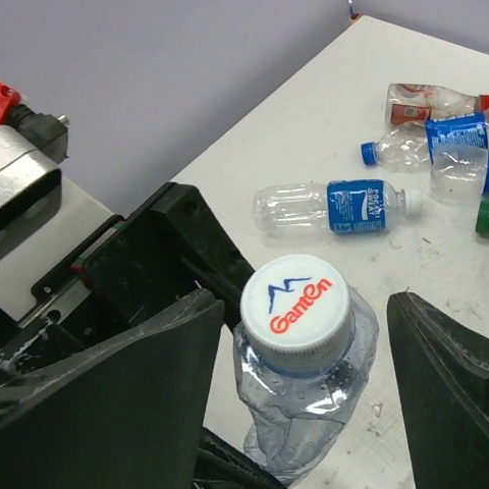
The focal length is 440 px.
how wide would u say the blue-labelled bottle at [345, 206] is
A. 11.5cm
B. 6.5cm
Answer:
B. 6.5cm
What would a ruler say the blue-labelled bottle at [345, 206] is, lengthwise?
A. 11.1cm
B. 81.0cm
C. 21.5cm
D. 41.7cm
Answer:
C. 21.5cm
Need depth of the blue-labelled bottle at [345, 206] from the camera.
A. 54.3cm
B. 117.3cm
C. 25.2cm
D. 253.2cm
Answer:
A. 54.3cm
